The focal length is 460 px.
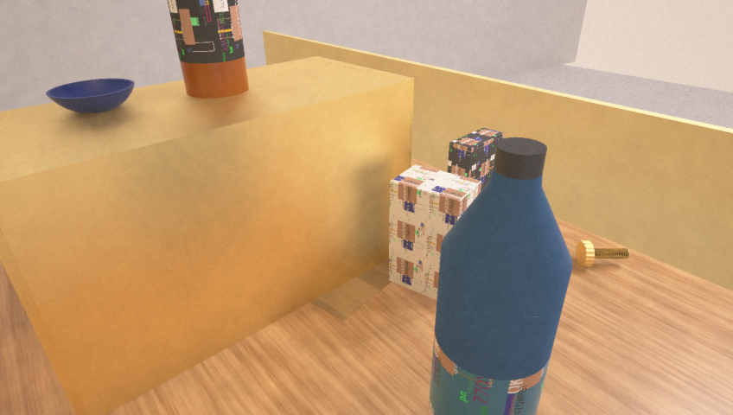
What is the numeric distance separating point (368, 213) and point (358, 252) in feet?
0.196

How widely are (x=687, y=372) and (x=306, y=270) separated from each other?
0.458m

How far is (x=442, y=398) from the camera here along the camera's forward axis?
359mm

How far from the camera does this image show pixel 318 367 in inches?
20.75

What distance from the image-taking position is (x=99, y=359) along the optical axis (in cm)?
45.0

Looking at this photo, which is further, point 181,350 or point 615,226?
point 615,226

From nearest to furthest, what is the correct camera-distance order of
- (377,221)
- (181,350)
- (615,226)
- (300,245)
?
(181,350) < (300,245) < (377,221) < (615,226)

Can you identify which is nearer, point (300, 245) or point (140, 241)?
point (140, 241)

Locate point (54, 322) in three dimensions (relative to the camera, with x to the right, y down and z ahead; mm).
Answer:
(-278, 102, 409)

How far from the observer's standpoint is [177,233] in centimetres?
45.8

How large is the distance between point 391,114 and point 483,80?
49.6cm

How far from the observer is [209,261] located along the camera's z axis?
0.495m

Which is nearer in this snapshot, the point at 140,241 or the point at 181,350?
the point at 140,241

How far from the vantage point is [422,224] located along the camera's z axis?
0.585 meters

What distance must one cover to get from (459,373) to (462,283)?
79mm

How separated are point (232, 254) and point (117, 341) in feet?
0.458

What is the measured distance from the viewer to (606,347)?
54.7 cm

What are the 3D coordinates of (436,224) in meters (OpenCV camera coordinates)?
(0.088, 0.021, 0.572)

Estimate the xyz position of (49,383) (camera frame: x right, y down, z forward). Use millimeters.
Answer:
(-355, 197, 513)

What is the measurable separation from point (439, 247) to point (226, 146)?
0.288 meters

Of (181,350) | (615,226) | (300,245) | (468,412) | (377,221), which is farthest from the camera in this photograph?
(615,226)

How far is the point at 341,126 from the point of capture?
1.811 feet

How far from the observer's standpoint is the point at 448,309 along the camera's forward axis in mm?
320
